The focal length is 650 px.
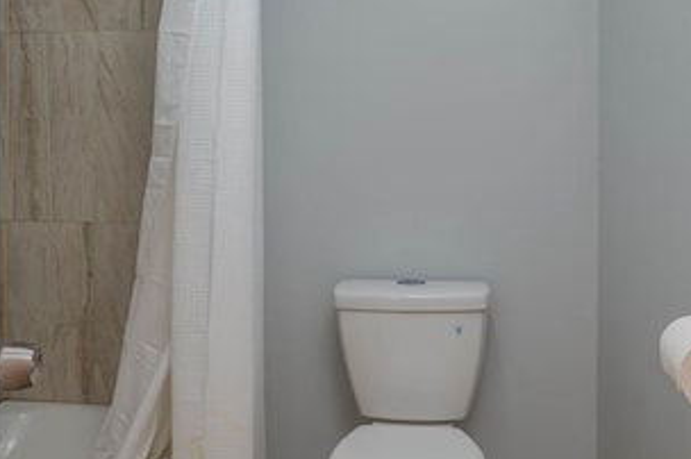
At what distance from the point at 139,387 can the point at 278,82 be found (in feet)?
2.96

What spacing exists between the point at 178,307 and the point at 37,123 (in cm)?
83

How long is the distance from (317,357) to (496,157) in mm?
774

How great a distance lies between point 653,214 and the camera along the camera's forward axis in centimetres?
132

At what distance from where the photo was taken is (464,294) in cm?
171

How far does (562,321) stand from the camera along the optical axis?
185cm

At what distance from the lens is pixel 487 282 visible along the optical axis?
185cm

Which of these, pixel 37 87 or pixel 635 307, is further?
pixel 37 87

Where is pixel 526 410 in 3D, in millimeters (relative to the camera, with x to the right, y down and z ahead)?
(515, 505, 1895)

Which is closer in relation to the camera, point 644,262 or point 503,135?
point 644,262

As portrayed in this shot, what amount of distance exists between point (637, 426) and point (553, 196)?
63cm

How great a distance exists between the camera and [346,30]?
1.83 m

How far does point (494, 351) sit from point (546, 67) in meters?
0.82

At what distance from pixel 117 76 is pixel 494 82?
42.5 inches

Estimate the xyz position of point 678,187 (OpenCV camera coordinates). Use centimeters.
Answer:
(60, -8, 116)

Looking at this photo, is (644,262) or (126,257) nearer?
(644,262)

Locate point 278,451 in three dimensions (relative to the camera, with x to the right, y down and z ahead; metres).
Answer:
(-0.20, 0.64, 1.99)

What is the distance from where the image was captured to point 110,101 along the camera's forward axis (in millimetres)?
1847

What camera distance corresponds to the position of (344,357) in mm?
1834

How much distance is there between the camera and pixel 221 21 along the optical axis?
4.65 feet

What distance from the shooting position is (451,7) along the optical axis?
70.2 inches
